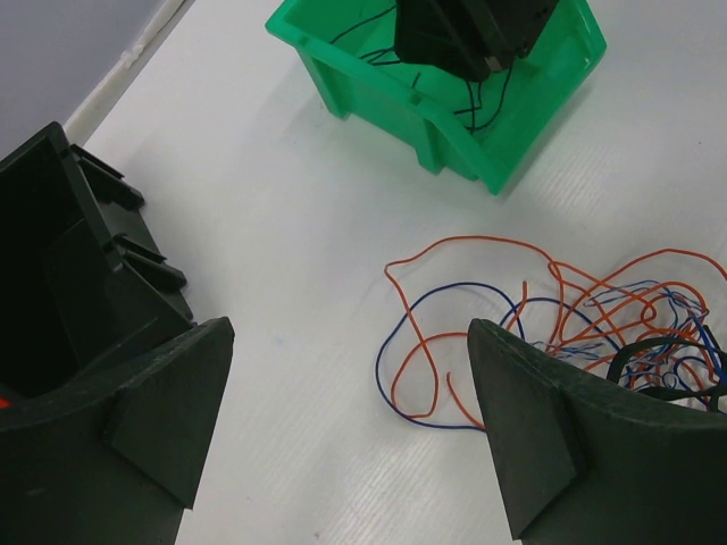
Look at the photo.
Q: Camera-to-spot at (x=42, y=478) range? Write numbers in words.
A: six centimetres
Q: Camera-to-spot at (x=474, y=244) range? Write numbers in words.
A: twenty-nine centimetres
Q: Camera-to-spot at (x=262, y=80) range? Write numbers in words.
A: thirty-eight centimetres
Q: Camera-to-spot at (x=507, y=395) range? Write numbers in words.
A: eleven centimetres
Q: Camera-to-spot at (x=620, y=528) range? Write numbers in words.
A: seven centimetres
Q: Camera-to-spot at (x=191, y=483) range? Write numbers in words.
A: twelve centimetres
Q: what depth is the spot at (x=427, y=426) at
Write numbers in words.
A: twenty-seven centimetres
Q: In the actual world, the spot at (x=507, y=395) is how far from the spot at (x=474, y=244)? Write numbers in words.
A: nineteen centimetres
